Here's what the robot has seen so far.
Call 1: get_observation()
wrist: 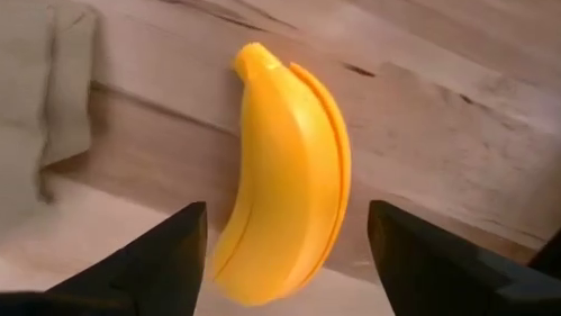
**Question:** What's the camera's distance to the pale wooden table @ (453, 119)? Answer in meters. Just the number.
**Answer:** 0.134

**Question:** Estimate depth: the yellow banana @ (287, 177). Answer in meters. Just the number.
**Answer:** 0.110

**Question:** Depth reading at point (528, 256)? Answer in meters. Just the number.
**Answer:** 0.164

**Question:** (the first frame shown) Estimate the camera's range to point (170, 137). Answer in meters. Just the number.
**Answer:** 0.132

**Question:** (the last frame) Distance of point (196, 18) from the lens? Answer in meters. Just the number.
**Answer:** 0.114

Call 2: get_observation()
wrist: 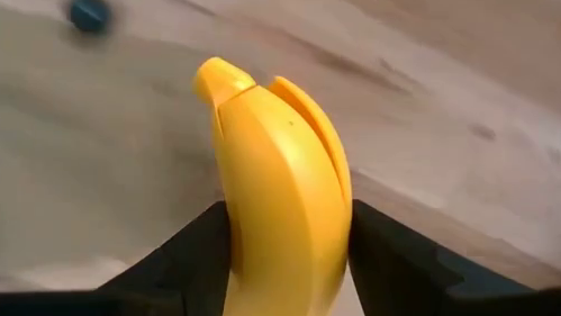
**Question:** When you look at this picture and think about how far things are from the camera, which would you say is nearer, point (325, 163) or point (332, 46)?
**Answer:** point (325, 163)

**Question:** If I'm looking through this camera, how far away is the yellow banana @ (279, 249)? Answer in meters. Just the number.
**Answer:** 0.088

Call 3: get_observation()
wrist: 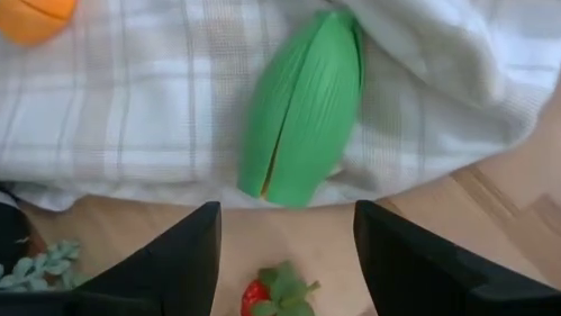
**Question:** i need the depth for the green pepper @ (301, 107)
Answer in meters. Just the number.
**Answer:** 0.149

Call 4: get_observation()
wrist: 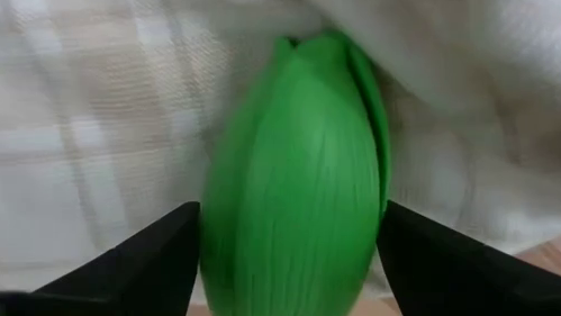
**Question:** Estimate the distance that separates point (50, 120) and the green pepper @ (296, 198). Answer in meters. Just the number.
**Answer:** 0.069

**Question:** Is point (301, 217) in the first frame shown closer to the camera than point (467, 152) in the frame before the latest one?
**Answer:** yes

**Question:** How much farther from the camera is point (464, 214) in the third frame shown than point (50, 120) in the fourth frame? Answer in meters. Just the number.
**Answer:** 0.094

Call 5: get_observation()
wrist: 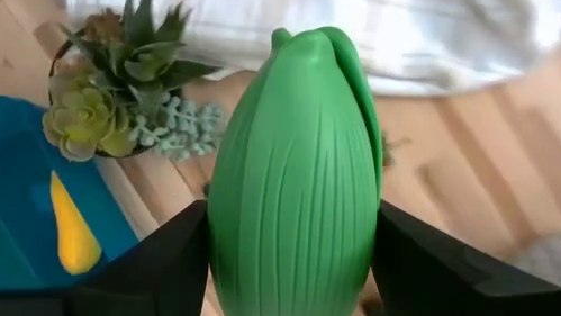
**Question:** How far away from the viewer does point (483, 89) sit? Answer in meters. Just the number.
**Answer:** 0.317

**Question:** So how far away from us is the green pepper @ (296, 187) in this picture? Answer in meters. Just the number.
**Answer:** 0.077

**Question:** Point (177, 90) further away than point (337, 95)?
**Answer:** yes

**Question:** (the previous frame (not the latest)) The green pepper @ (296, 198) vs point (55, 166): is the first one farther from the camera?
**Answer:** no

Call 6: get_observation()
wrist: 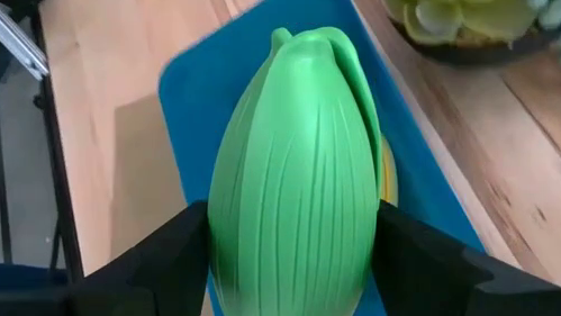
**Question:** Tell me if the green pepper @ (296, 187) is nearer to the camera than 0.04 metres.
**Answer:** no

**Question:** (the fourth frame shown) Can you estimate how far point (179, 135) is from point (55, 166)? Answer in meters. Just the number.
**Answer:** 0.038

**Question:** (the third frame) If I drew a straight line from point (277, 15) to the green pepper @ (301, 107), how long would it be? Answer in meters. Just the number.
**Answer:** 0.051

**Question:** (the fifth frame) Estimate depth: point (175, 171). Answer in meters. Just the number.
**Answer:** 0.331

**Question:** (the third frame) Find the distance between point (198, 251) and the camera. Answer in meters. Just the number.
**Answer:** 0.078

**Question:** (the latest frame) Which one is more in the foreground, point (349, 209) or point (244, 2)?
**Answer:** point (349, 209)

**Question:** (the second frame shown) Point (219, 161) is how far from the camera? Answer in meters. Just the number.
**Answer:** 0.093

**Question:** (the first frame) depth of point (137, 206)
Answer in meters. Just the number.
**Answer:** 0.145

